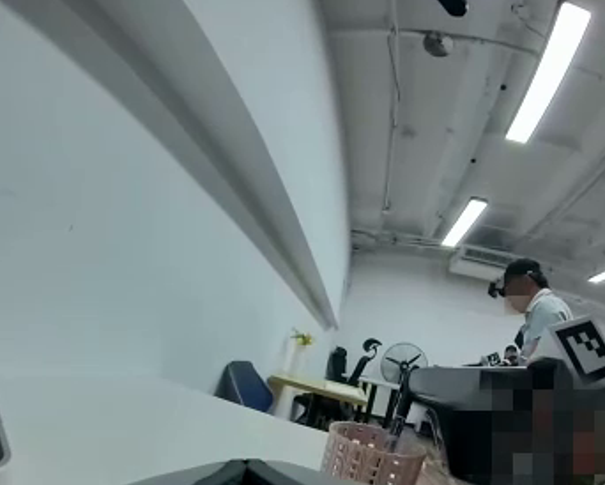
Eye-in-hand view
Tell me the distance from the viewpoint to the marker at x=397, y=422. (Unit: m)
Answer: 0.210 m.
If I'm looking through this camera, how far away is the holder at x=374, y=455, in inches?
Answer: 6.2 in.
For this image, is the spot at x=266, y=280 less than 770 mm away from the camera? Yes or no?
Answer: No.
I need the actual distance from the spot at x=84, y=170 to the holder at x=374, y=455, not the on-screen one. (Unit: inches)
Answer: 24.2 in.
